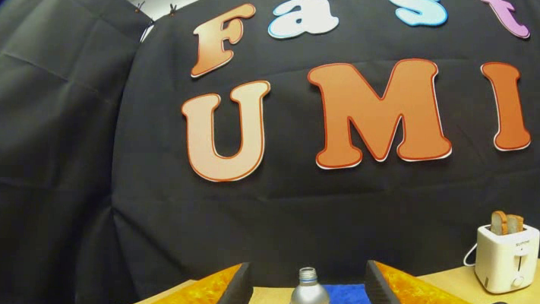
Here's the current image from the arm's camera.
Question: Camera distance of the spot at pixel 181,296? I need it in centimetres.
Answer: 9.9 centimetres

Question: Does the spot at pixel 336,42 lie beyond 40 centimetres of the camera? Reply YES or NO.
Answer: YES

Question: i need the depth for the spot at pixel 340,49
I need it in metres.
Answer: 0.651 metres

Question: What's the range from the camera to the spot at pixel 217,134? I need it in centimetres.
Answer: 71.9 centimetres

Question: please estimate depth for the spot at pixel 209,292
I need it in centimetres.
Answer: 10.6 centimetres

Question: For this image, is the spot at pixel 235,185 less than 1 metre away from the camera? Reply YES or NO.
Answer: YES

